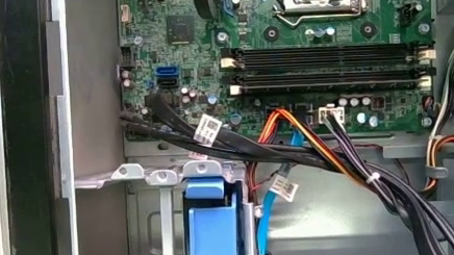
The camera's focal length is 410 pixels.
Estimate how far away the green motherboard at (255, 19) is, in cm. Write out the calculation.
Actual size ~ 24.4 cm
Opposite edges: (120, 19), (431, 19)
Apparent size = 431 - 120 = 311 px
Distance = focal length * actual size / apparent size = 410 * 24.4 / 311 = 32.2 cm
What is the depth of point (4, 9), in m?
0.170
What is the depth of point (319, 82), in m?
0.314
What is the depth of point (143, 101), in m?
0.326
